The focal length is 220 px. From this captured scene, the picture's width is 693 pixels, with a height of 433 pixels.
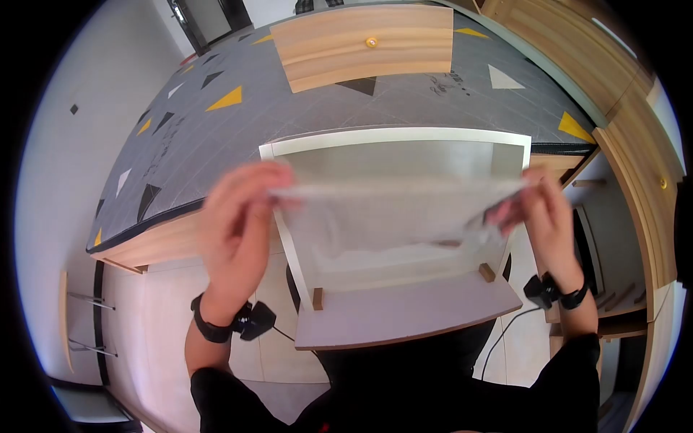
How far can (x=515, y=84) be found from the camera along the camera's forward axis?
0.369 meters

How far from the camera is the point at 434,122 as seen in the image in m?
0.336

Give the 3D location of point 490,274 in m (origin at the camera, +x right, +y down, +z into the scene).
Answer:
(0.256, 0.079, 0.356)

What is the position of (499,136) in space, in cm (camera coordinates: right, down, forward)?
(19.0, -12.6, 22.6)

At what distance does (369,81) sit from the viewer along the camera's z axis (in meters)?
0.415

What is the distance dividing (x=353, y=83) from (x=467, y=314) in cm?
51.7

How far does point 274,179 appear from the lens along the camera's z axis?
0.139 metres

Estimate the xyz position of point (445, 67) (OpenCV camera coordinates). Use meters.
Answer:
(0.223, -0.403, 0.398)

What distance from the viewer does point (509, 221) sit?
20.6cm

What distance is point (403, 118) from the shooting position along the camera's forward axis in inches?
13.60

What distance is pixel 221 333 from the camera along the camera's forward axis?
0.649 feet

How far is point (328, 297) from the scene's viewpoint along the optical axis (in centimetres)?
37.5

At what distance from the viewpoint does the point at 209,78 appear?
2.021 feet

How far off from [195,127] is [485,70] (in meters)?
0.824
